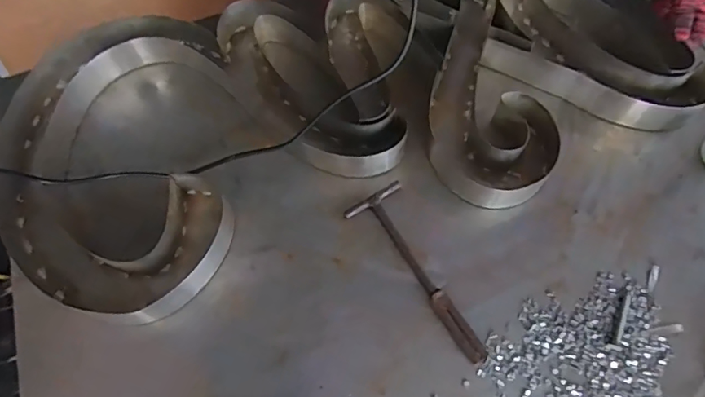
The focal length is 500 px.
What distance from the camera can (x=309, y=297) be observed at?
571 millimetres

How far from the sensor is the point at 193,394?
0.529 m

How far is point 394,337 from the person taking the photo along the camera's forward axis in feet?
1.802

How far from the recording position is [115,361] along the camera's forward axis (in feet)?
1.759

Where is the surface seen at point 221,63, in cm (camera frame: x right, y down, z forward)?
(-18.9, -19.3, 70.4)

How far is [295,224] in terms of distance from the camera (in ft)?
1.999

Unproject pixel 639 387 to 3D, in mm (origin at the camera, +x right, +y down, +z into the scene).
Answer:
(297, 197, 532)

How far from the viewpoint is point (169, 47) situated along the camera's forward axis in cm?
68.1

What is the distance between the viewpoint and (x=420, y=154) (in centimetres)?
64.2

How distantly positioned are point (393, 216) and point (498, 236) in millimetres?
127

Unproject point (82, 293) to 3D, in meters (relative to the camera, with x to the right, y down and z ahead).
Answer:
(-0.321, 0.112, 0.575)

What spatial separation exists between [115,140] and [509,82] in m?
0.550

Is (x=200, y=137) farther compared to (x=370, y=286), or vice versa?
(x=200, y=137)

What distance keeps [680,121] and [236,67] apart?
0.610 m

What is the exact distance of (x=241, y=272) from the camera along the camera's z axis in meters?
0.584

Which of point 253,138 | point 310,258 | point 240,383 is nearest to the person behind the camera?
point 240,383

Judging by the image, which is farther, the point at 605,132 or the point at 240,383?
the point at 605,132

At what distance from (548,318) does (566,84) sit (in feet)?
1.045

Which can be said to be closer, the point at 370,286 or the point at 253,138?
the point at 370,286

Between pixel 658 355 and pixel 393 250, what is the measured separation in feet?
0.981

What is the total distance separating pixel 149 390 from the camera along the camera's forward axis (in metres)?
0.528

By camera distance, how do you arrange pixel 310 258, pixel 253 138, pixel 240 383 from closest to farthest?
pixel 240 383
pixel 310 258
pixel 253 138

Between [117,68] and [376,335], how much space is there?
496 mm
